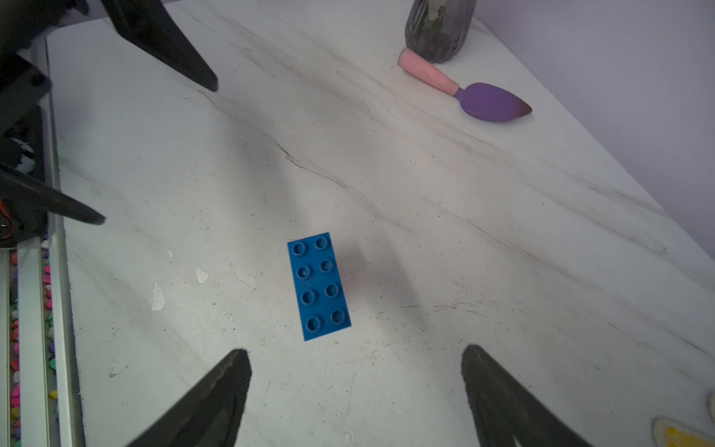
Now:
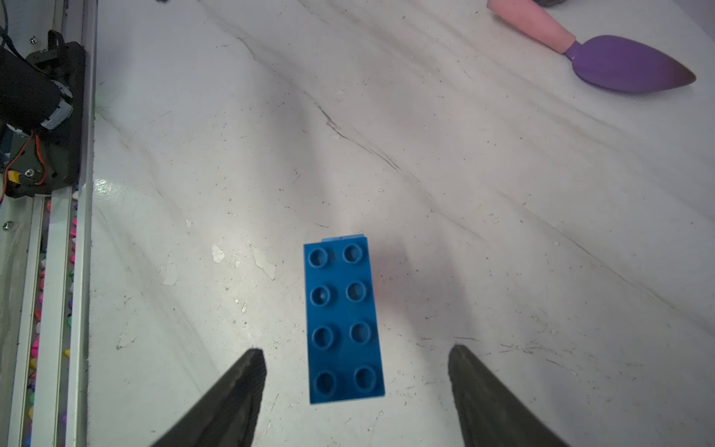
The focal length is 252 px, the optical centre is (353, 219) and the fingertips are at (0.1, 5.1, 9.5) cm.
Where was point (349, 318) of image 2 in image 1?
[323, 283]
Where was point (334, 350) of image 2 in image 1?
[316, 303]
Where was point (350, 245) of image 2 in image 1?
[319, 237]
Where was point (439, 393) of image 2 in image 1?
[396, 351]
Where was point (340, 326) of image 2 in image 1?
[318, 288]
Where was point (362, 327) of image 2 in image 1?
[333, 287]
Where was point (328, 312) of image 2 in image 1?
[309, 282]
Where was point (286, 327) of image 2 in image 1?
[271, 326]
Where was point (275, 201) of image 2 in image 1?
[249, 224]
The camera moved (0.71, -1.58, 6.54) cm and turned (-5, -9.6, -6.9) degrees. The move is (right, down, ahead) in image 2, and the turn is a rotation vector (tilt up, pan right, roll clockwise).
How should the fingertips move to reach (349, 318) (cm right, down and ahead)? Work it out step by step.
Match in image 1: (323, 283)
Lens distortion: small
Without the rotation = (323, 283) rotated by (5, 9.6, 6.9) degrees = (359, 258)
Parallax in y = 258 - 318 = -60 px
Pixels from centre = 258 - 219 = 39 px
Depth = (focal length * move down - pixels from centre * move ahead) / parallax = (252 * (-1.58) - 39 * 6.54) / (-60) = (-398.16 - 255.06) / (-60) = -653.22 / (-60) = 10.9 cm
Right of the camera: about -0.2 cm
Down from the camera: about 4.0 cm
Offset = (right, down, depth) - fingertips = (-0.2, 4.0, 10.9) - (0.1, 5.1, 9.5) = (-0.3, -1.1, 1.4) cm
Between the fingers? no
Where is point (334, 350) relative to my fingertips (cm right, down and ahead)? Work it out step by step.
Match in image 1: (316, 303)
Lens distortion: small
Without the rotation = (316, 303) rotated by (5, 9.6, 6.9) degrees = (351, 276)
Parallax in y = 276 - 350 = -74 px
Pixels from centre = 276 - 219 = 57 px
Depth = (focal length * move down - pixels from centre * move ahead) / parallax = (252 * (-1.58) - 57 * 6.54) / (-74) = (-398.16 - 372.78) / (-74) = -770.94 / (-74) = 10.4 cm
Right of the camera: about -0.8 cm
Down from the camera: about 5.1 cm
Offset = (right, down, depth) - fingertips = (-0.8, 5.1, 10.4) - (0.1, 5.1, 9.5) = (-0.9, 0.0, 0.9) cm
Between the fingers? maybe
